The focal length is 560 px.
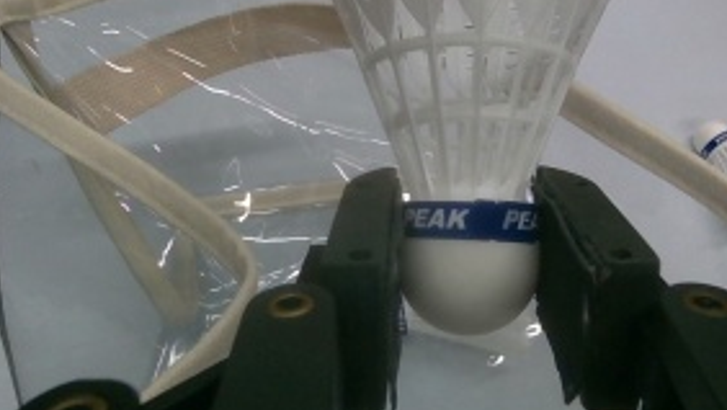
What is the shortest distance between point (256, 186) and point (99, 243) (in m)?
0.082

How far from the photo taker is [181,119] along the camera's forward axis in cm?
32.0

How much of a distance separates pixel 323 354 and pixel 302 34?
197 millimetres

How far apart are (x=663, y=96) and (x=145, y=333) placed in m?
0.366

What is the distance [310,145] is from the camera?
1.067ft

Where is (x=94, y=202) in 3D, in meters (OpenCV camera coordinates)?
(-0.105, -0.001, 0.229)

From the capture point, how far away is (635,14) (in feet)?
1.348

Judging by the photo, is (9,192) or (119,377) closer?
(119,377)

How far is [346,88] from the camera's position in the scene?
343mm

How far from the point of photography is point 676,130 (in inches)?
14.78

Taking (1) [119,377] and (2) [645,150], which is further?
(1) [119,377]

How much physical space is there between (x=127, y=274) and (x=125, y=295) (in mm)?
10

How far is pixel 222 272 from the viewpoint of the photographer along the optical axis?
0.287m

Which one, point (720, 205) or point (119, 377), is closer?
point (720, 205)

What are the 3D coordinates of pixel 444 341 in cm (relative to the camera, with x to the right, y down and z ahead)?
(4.3, 7.2, 29.5)

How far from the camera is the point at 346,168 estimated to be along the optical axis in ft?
1.059

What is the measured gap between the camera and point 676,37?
0.409m

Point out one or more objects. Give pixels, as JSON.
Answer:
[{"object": "blue band", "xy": [467, 220]}, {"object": "clear plastic bag", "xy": [125, 192]}]
